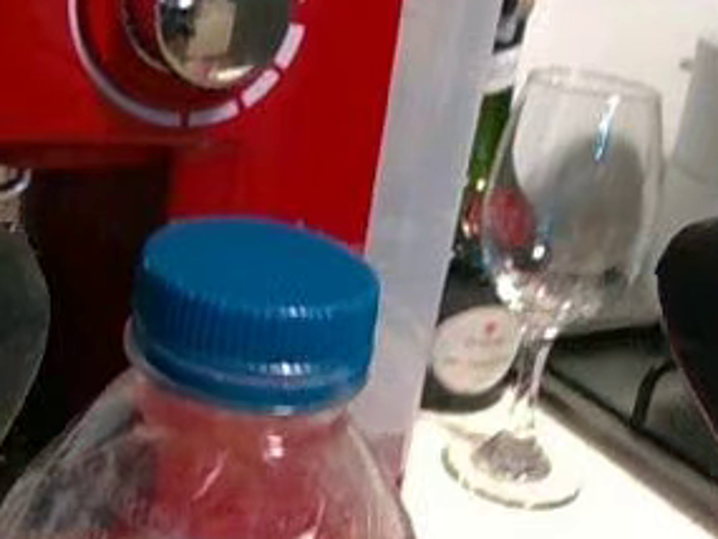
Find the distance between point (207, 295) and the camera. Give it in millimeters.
I'd say 122 millimeters.
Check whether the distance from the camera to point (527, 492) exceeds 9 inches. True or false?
true
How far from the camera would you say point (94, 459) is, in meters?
Around 0.134 meters.
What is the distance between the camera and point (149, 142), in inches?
Its depth is about 10.6 inches.
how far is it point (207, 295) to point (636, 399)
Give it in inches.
They're about 18.8 inches apart.
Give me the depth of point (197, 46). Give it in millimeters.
It's roughly 253 millimeters from the lens.
